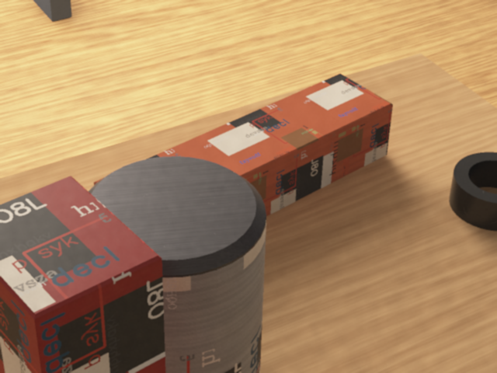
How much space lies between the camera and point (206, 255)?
400mm

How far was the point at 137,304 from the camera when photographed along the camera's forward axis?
0.285 m

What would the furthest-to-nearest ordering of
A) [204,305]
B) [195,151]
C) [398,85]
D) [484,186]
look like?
[398,85], [484,186], [195,151], [204,305]

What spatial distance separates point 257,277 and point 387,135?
0.232 m

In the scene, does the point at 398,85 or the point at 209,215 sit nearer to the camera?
the point at 209,215

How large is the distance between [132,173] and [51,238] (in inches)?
6.09

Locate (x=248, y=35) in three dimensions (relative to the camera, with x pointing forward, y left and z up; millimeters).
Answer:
(2404, -1, 335)

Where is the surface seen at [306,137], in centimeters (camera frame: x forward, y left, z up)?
(59.4, -3.2, 2.7)

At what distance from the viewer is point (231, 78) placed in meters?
2.254

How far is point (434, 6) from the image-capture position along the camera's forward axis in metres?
2.534

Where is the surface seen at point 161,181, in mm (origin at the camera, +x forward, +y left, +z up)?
(436, 35, 2)

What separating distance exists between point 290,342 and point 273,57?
184.2 cm

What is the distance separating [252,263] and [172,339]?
42mm

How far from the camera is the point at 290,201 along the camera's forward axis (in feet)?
1.980

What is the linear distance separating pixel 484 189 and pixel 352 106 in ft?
0.293

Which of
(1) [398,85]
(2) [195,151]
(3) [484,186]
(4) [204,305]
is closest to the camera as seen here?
(4) [204,305]

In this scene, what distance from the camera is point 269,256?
57.0 centimetres

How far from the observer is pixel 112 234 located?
0.288 m

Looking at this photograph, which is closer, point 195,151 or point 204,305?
point 204,305

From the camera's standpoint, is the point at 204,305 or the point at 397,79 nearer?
the point at 204,305

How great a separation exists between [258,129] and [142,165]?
16.3 centimetres

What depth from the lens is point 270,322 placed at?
1.739 ft

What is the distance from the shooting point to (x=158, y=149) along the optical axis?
64.5cm
